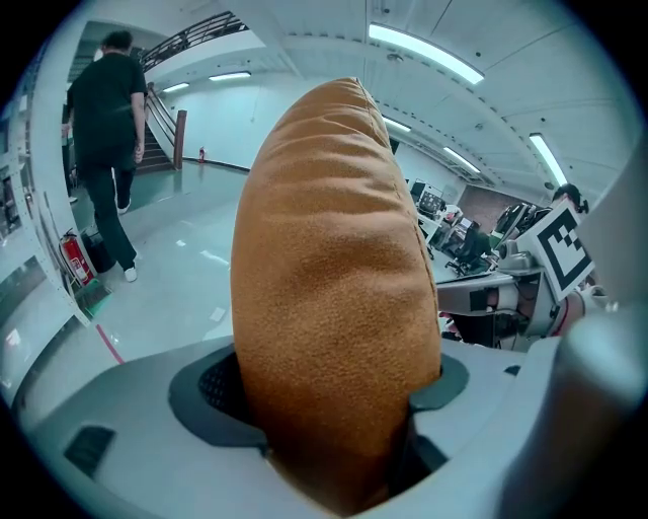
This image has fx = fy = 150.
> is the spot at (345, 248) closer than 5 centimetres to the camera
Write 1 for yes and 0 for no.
0
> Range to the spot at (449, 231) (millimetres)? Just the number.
2681
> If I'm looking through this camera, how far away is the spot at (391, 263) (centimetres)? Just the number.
6.1
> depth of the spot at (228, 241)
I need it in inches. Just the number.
55.7
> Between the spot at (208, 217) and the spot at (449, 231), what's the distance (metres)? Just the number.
4.250
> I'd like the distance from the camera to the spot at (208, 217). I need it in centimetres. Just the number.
165.0
